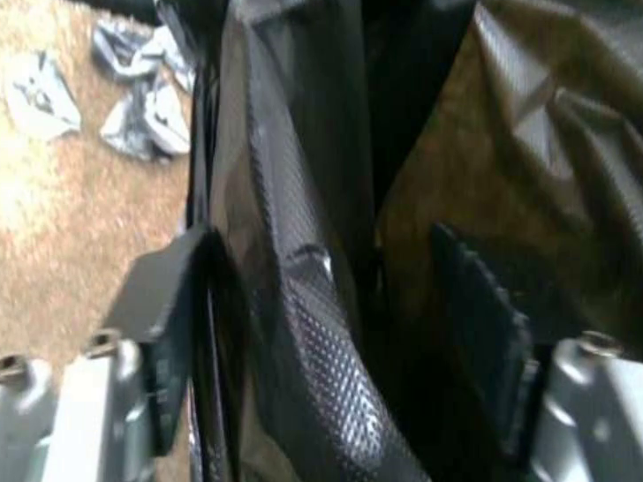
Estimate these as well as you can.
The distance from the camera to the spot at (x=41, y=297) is 11.5 inches.
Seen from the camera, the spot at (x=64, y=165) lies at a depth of 12.8 inches.
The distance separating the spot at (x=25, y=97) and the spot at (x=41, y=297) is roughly 4.9 inches.
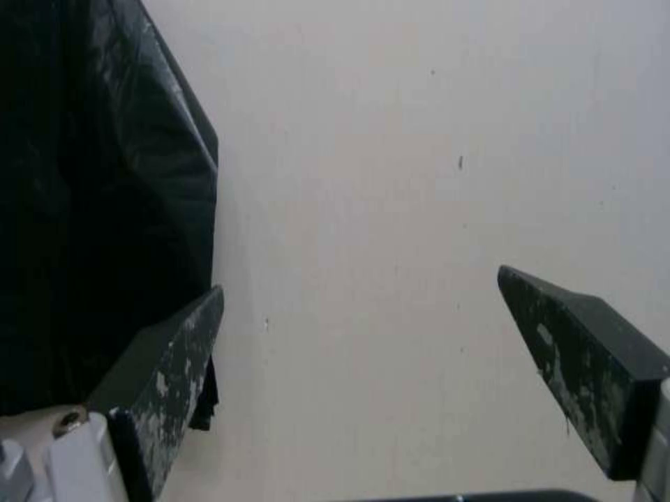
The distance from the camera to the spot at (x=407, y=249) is 15.4 inches.
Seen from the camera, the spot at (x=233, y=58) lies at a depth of 14.7 inches.
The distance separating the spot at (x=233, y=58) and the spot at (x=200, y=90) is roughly 1.8 inches.
